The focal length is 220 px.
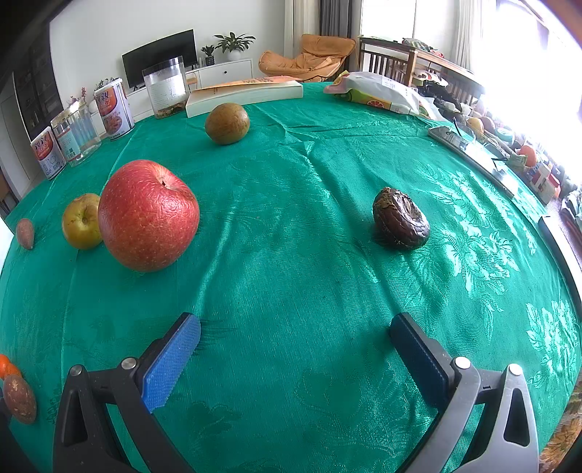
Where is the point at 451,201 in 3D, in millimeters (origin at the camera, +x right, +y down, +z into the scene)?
(149, -46, 171)

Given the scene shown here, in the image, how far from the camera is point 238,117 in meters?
0.197

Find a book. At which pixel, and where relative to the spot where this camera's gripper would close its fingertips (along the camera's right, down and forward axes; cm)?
(244, 95), offset (-8.5, -29.6, 17.4)

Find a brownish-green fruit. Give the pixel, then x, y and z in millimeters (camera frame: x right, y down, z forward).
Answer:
(227, 124), at (-68, -129, 197)

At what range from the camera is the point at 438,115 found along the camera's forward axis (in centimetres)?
28.4

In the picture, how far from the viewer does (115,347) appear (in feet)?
0.317

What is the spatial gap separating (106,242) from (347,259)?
14.5 cm

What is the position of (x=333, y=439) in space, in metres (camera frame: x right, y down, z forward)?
(0.018, 0.089, 0.076)

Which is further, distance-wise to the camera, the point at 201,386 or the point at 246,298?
the point at 246,298

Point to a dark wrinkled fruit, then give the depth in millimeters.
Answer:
(400, 218), 125 millimeters

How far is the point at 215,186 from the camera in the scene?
17.9cm

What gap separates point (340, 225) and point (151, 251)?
119 mm

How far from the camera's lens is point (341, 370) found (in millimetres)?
97

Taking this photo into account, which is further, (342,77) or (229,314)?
(342,77)

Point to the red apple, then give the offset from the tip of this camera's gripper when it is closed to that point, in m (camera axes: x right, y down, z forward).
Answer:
[148,221], offset (-0.072, -0.050, -0.038)

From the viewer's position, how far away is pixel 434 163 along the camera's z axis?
0.211m

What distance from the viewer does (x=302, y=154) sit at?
208 millimetres

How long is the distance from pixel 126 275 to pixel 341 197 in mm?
173

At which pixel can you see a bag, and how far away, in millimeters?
(378, 93), 286 millimeters

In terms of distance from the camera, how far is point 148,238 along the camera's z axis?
9.4 cm

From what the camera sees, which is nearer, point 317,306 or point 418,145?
point 317,306

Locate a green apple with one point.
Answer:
(82, 221)

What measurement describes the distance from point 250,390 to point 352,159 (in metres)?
0.208
